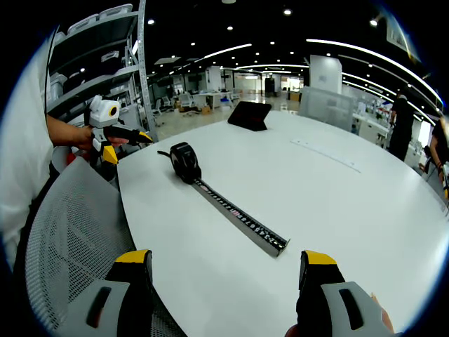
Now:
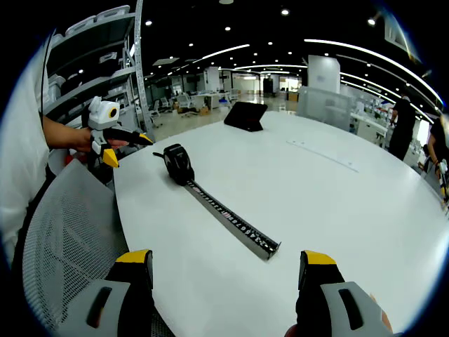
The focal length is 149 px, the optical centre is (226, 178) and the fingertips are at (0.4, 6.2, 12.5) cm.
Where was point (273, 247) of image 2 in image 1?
[282, 244]
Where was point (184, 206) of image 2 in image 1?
[189, 205]
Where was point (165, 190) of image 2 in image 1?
[170, 188]
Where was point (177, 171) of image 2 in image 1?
[184, 169]
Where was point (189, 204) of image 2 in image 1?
[196, 202]
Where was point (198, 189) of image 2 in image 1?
[205, 187]
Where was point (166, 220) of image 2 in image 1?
[173, 218]
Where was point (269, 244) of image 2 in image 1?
[278, 241]
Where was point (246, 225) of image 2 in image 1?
[255, 222]
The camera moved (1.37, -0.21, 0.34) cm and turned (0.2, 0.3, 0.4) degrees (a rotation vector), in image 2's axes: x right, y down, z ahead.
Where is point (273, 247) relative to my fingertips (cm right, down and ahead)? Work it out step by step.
Match in image 1: (282, 244)
Lens distortion: too large to triangulate
Depth by eye ≈ 18.3 cm
Right of the camera ≈ 6.5 cm
Down from the camera ≈ 9.5 cm
Offset = (right, down, depth) - fingertips = (6.5, 9.5, 18.3) - (0.4, 6.2, 12.5) = (6.1, 3.3, 5.8) cm
Between the fingers? no
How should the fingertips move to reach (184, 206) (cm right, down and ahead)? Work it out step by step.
Match in image 1: (189, 205)
Lens distortion: small
Corrected for the turn = (189, 205) rotated by (-0.2, -0.3, -0.4) degrees = (188, 206)
Disparity in x = 188 - 184 = 4 px, too small to triangulate
Depth by eye ≈ 28.4 cm
Right of the camera ≈ -8.4 cm
Down from the camera ≈ 5.6 cm
Offset = (right, down, depth) - fingertips = (-8.4, 5.6, 28.4) - (0.4, 6.2, 12.5) = (-8.8, -0.6, 15.9) cm
Between the fingers? no
